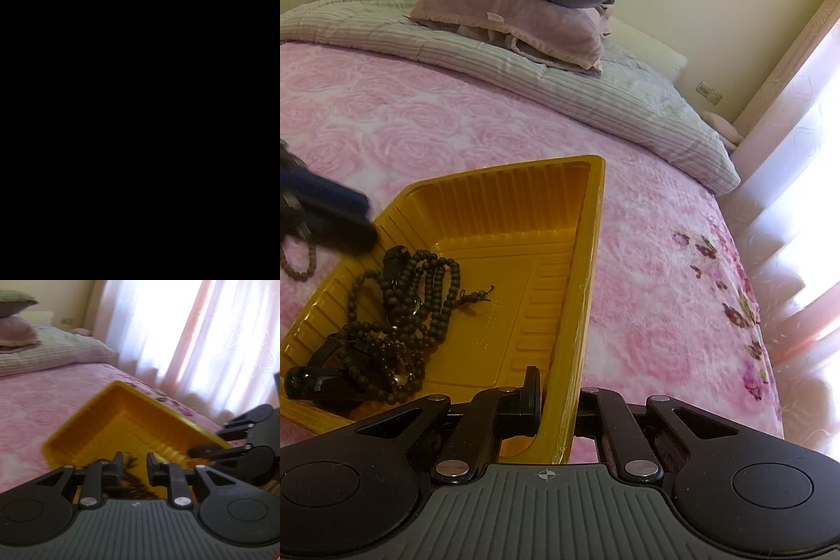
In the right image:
What's the distance to pixel <596, 214> from the camera position?
Answer:
19.2 cm.
How far into the scene is the bed @ <655, 324>, counting from the camera?
Answer:
37.6 cm.
Which one is more distant from the lens: pixel <396, 48> or pixel <378, 188>?
Answer:
Pixel <396, 48>.
which of pixel <469, 517> and pixel <672, 238> does the camera see from farther away
Answer:
Pixel <672, 238>.
Work out how far pixel <320, 100> is from the camera's viewpoint.
Answer:
38.0 cm.
